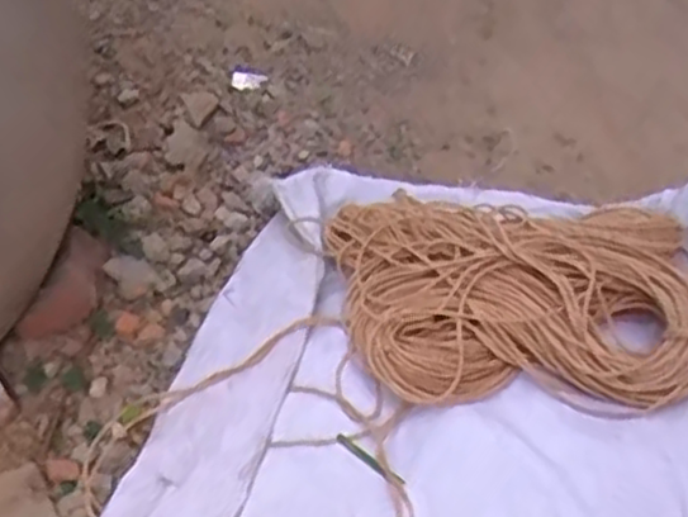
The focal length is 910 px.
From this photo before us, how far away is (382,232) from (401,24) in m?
0.689

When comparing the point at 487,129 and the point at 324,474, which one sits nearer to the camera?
the point at 324,474

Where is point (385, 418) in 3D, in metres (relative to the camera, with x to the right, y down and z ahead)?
(0.052, 0.199, 1.121)

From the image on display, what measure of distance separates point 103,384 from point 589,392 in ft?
2.061

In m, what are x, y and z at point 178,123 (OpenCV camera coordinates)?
(-0.285, -0.232, 1.601)

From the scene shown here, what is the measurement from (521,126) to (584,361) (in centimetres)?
59.4

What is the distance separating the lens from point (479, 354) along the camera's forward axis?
3.822ft

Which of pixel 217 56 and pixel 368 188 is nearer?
pixel 368 188

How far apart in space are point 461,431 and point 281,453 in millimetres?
220

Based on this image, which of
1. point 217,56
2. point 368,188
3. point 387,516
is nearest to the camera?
point 387,516

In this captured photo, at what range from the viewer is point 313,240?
4.247 ft

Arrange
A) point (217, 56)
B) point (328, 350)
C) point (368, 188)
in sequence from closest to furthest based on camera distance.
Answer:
point (328, 350), point (368, 188), point (217, 56)

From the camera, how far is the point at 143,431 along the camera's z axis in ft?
3.750

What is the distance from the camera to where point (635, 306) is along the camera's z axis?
1.161 metres

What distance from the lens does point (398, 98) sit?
1.661 meters

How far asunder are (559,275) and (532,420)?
0.666ft

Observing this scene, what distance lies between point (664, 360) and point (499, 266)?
249 mm

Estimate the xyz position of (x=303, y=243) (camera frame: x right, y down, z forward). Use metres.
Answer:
(-0.056, -0.020, 1.291)

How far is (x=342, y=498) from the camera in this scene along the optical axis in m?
1.047

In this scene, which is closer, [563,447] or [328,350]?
[563,447]

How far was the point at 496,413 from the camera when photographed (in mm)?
1120

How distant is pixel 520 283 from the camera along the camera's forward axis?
1.198 m

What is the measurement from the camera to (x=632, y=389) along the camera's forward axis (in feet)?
3.584
